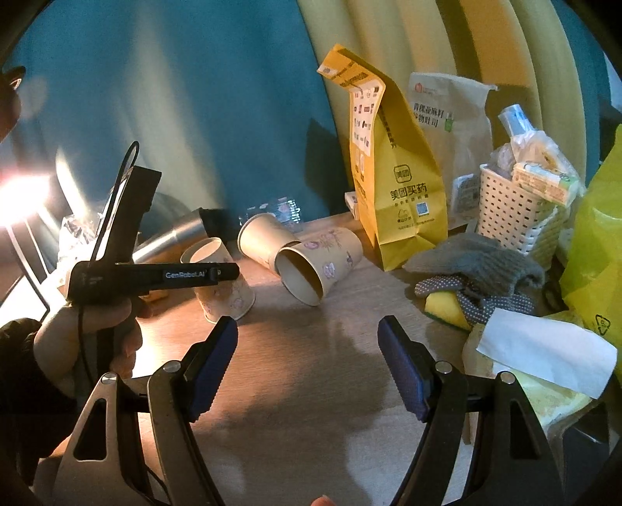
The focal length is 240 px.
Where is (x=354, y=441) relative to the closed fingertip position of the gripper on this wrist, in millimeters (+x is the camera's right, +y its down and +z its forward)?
(34, 104, 9)

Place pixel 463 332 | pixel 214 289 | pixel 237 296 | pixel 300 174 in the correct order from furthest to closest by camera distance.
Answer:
pixel 300 174
pixel 237 296
pixel 214 289
pixel 463 332

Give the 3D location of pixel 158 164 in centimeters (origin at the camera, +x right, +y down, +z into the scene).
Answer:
(-28.6, -17.2, 37.0)

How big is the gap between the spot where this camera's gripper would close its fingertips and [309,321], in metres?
0.127

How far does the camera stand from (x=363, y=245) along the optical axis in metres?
0.348

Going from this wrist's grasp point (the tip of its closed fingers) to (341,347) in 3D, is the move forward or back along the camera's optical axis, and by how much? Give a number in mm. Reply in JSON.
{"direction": "forward", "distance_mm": 87}

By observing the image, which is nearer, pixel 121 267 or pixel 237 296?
pixel 121 267

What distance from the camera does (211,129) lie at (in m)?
0.345

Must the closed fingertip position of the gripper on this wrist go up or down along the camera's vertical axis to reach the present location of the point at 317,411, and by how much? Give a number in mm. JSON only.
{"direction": "down", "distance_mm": 92}

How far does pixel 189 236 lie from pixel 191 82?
270 millimetres

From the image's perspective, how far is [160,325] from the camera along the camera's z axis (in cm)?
28.2

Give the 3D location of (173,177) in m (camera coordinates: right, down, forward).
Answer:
(-0.260, -0.149, 0.392)

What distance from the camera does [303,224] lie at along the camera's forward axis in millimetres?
447

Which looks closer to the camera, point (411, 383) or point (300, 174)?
point (411, 383)

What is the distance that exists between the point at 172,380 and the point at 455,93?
372 millimetres

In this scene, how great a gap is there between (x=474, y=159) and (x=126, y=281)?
1.260 ft

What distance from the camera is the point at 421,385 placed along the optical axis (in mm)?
66

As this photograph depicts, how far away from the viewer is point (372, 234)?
293 millimetres

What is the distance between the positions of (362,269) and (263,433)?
22.5 cm

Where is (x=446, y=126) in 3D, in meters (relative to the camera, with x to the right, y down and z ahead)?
(0.186, -0.172, 0.249)

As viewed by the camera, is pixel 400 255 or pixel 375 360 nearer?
pixel 375 360

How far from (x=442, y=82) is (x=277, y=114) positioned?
10.64 inches

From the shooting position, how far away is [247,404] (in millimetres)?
180

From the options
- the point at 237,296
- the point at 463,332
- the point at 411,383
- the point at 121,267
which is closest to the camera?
the point at 411,383

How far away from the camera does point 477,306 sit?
16.3cm

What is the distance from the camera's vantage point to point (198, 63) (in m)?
0.273

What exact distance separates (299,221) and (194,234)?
0.185 meters
